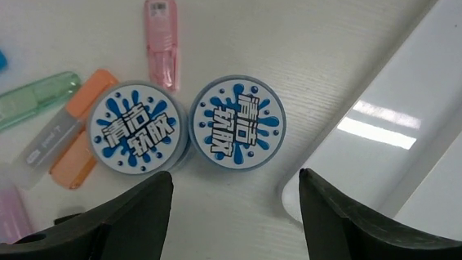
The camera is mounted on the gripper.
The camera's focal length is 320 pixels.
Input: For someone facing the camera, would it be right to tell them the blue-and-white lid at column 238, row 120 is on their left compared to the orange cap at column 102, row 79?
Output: yes
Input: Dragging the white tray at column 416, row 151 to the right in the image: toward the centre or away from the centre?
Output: away from the centre
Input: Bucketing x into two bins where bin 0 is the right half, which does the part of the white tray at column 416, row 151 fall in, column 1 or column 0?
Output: column 0
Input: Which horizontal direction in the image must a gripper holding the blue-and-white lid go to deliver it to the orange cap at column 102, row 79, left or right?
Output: left
